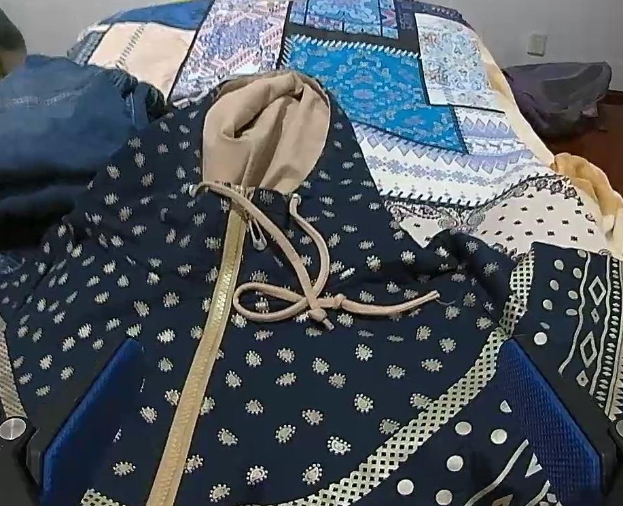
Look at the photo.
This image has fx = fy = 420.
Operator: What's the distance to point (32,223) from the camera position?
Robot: 335mm.
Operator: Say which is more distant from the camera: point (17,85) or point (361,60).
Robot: Point (361,60).
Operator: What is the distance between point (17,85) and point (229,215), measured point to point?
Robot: 338mm.
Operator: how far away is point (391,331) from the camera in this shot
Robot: 258mm.
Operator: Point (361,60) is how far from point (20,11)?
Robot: 1481mm.
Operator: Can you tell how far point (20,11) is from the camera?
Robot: 1133mm.
